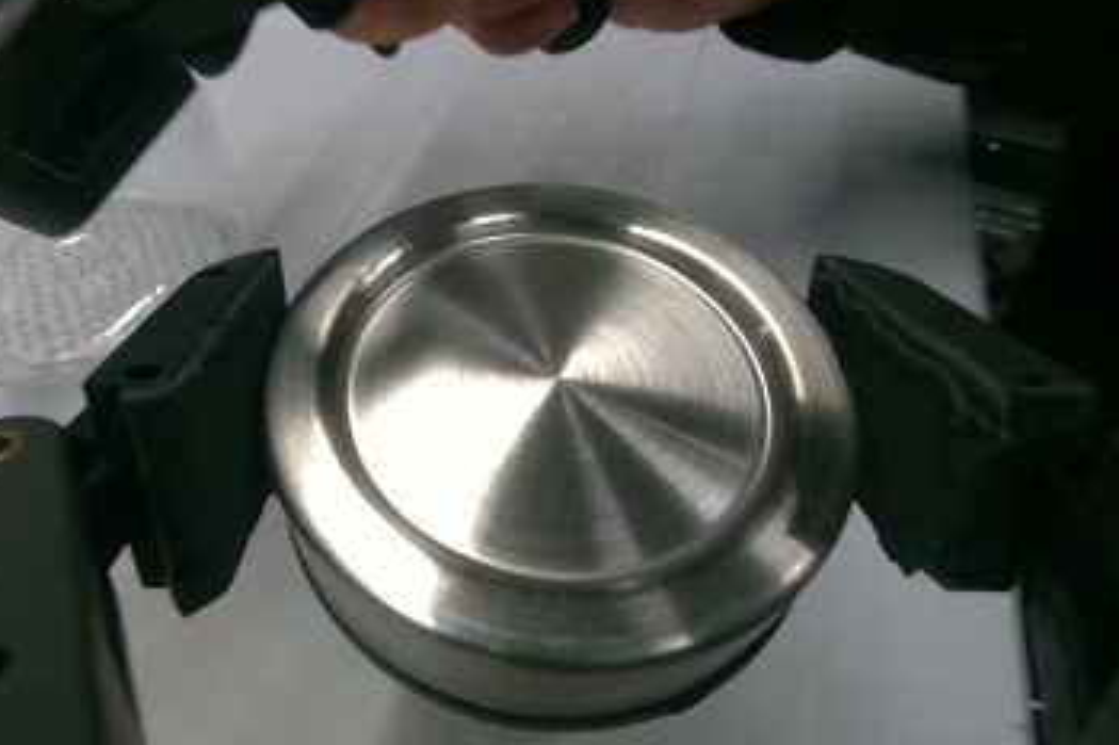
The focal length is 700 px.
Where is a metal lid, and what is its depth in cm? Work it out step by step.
Pixel: (561, 426)
Endpoints: (270, 426), (852, 426)
Apparent size = 852 - 270 = 582 px
Real size ≈ 6.5 cm
Depth = focal length × real size / apparent size = 700 × 6.5 / 582 = 7.8 cm
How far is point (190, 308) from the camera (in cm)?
8.4
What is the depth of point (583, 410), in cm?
7.9
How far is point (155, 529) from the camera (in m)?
0.072
